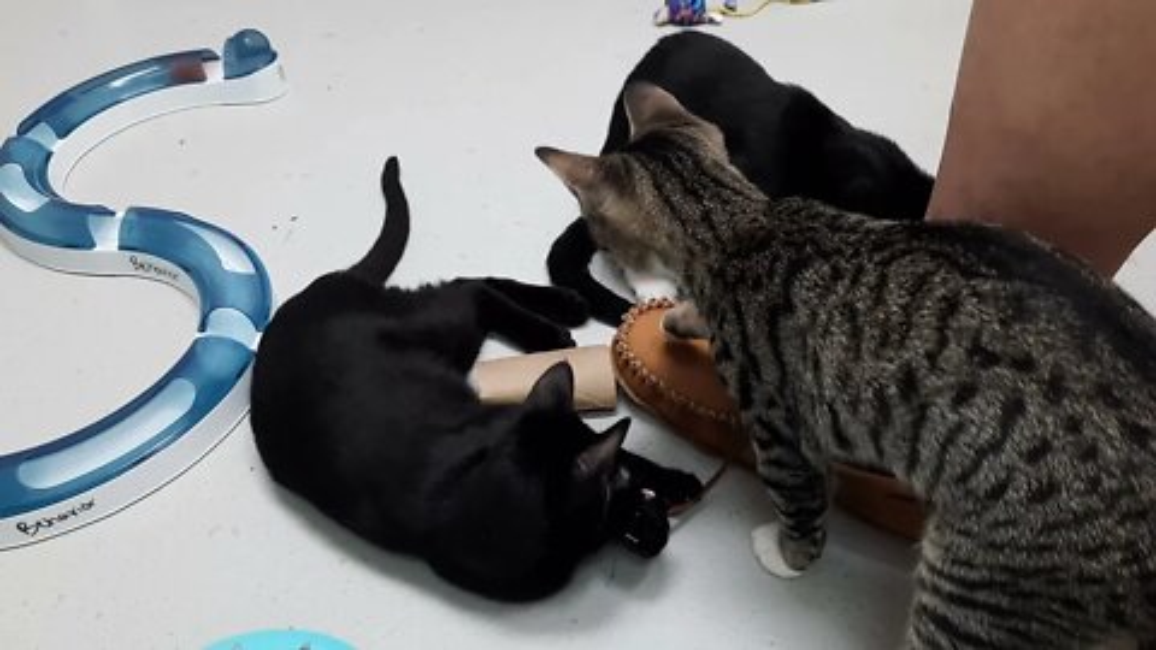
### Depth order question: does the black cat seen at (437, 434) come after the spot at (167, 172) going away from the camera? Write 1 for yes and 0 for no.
0

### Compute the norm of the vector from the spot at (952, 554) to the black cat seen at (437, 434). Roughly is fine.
1 foot.

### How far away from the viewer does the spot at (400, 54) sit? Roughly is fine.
5 feet.

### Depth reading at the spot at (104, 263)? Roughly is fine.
5 feet.

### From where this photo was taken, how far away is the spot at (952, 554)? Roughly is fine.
3 feet.

